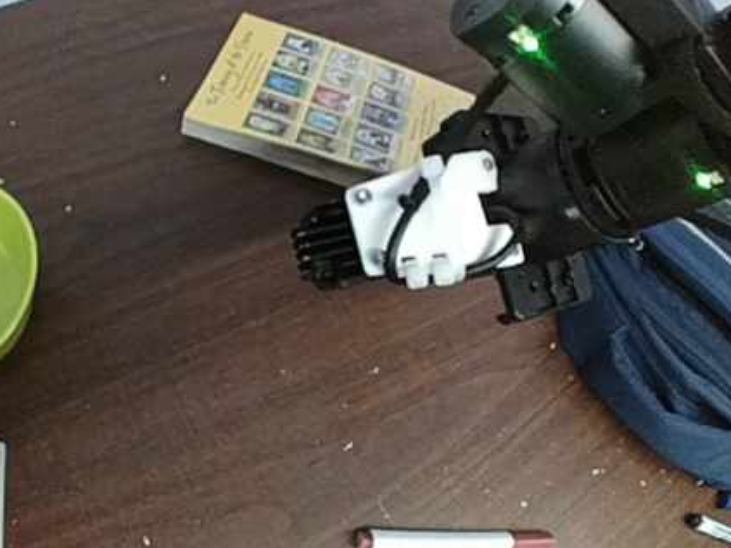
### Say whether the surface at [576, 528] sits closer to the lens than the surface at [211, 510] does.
No

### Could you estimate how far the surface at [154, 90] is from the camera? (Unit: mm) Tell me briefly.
The surface at [154, 90] has a depth from the camera of 376 millimetres.

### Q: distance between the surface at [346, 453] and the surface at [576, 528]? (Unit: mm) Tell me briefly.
Going straight from the surface at [346, 453] to the surface at [576, 528] covers 161 millimetres.

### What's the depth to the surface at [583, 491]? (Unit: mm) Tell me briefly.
From the lens, the surface at [583, 491] is about 345 millimetres away.

